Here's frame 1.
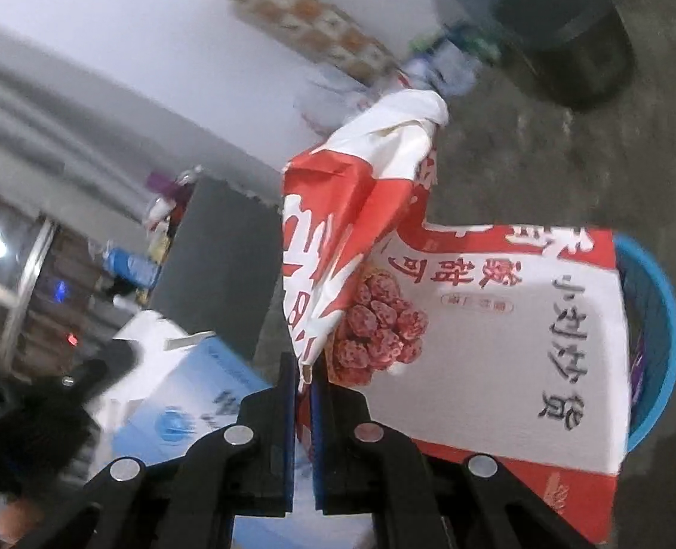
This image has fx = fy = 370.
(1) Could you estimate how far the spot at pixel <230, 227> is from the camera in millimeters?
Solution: Somewhere near 1209 mm.
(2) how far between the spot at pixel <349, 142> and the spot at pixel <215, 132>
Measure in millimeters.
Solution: Straight line: 1156 mm.
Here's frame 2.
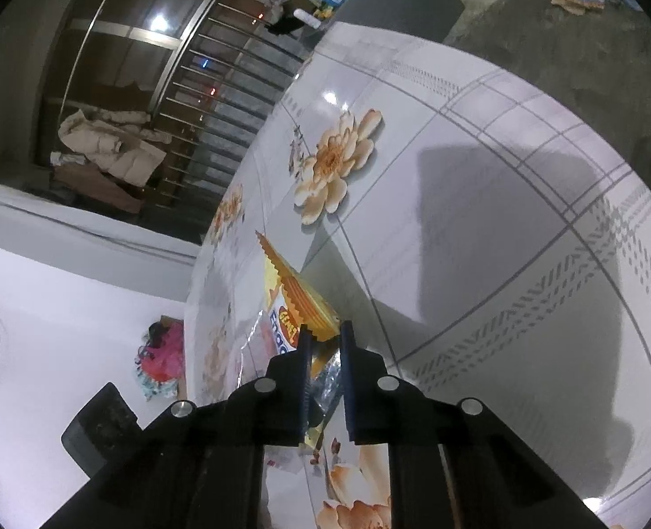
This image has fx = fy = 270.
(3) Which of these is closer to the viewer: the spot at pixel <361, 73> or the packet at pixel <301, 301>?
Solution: It's the packet at pixel <301, 301>.
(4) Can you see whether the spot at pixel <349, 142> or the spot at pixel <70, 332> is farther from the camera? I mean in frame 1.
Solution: The spot at pixel <70, 332> lies farther out.
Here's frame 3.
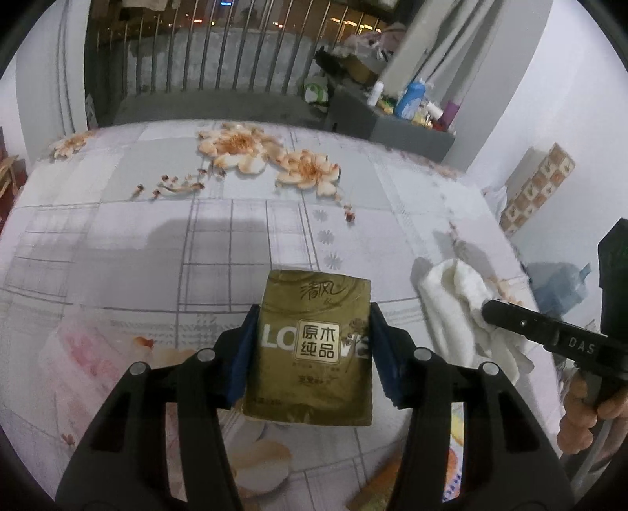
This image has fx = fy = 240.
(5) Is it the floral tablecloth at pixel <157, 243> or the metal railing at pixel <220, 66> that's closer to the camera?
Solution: Pretty sure it's the floral tablecloth.
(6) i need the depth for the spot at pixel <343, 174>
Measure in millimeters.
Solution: That's 255 mm.
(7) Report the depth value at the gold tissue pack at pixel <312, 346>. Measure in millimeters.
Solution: Around 91 mm.
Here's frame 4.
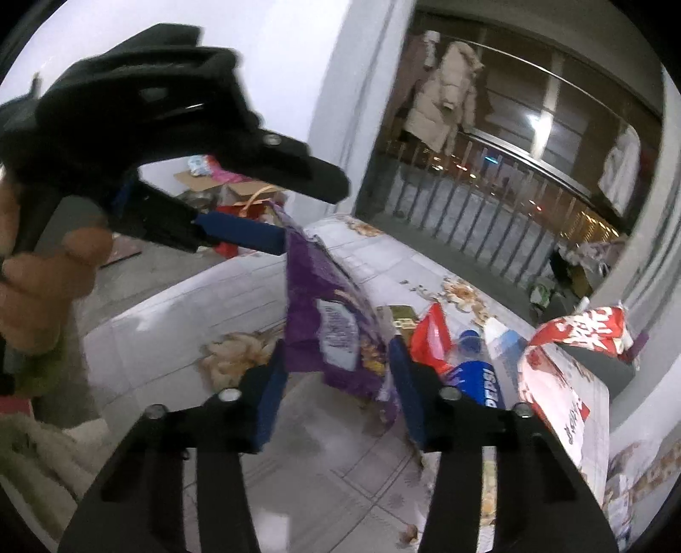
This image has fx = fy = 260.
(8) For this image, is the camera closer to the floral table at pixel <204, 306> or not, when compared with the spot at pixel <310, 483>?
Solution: no
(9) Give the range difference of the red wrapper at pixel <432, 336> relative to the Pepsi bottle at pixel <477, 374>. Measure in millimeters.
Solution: The red wrapper at pixel <432, 336> is farther by 63 mm.
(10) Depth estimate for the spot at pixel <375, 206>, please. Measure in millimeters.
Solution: 2767 mm or so.
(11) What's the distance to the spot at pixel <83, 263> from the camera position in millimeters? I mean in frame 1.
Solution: The spot at pixel <83, 263> sits about 2065 mm away.
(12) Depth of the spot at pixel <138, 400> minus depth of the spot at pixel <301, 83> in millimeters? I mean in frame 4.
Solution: -925 mm, approximately.
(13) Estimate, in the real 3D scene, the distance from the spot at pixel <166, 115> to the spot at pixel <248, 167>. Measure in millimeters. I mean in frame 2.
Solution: Straight line: 2207 mm.
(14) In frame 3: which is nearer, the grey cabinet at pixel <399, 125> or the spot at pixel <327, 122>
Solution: The grey cabinet at pixel <399, 125>.
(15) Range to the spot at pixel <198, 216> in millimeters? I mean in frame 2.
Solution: The camera is 2448 mm from the spot at pixel <198, 216>.
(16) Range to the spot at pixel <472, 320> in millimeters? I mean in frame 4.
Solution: It's roughly 386 mm from the lens.
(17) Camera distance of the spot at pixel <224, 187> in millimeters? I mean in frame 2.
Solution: Maybe 2581 mm.
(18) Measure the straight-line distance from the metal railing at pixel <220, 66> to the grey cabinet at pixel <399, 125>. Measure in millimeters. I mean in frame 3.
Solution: Close to 1731 mm.
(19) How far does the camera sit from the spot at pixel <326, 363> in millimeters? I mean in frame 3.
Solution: Close to 87 mm.
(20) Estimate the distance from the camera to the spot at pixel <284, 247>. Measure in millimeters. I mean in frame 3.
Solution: Maybe 177 mm.
